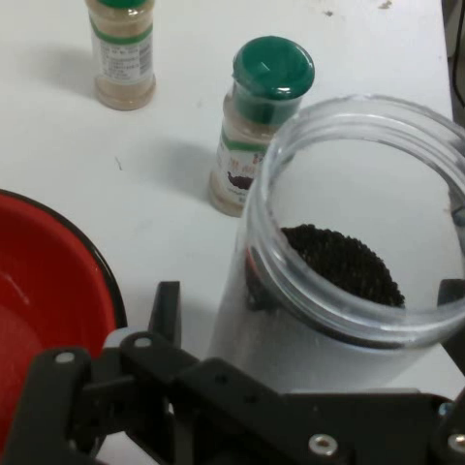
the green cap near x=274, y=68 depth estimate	10 inches.
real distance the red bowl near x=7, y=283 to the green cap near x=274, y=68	6 inches.
